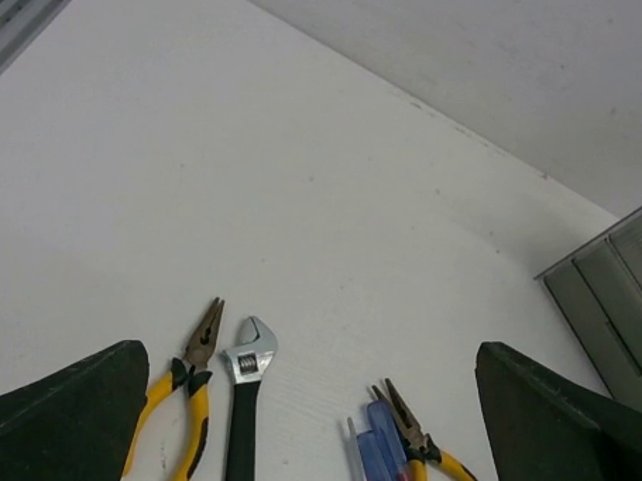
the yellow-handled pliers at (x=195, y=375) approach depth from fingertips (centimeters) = 13.8
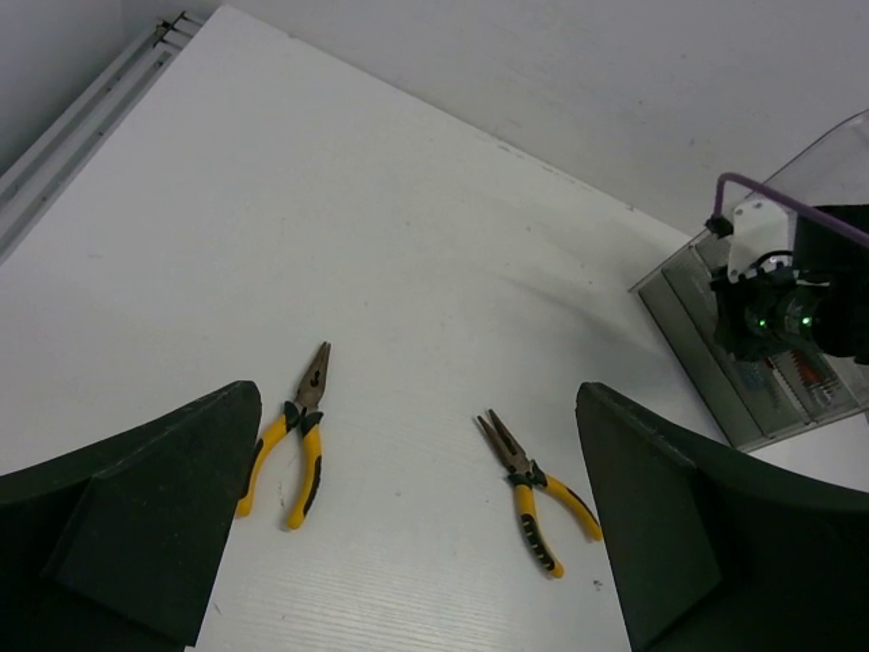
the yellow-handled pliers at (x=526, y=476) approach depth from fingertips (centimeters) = 12.9
